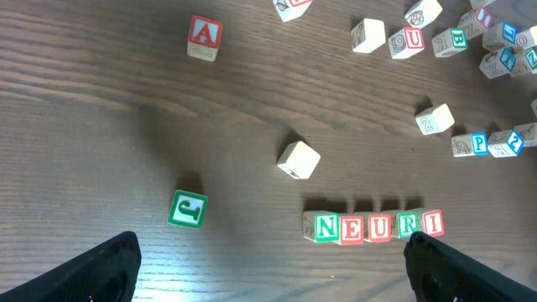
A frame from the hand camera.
Trimming the picture from its right side, which would disappear sooner: the pale-sided cube at pixel 367,33 or the green cube at pixel 189,205? the pale-sided cube
Suppose a robot drags the pale-sided cube at pixel 367,33 a little to the left. Relative to the image, is that away from the centre or toward the centre? toward the centre
